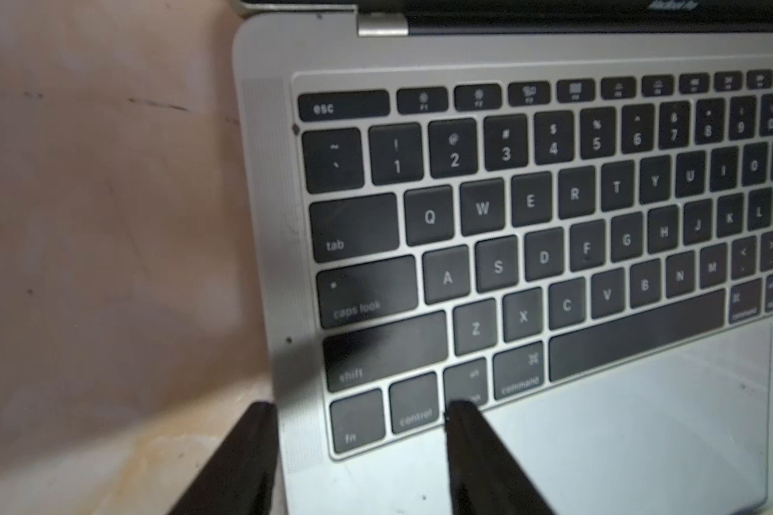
How far ahead, along the approach direction, is the laptop at (563, 75) from the gripper fingers, in inches? Leave out the unit. 2.8
In the wrist view, how should the gripper be shifted to sit in line with the trackpad at (640, 448), in inches? right by 4.6, down by 2.7
Would moving the gripper 0.76 in in its pointing direction leave it still before the trackpad at (640, 448)? Yes
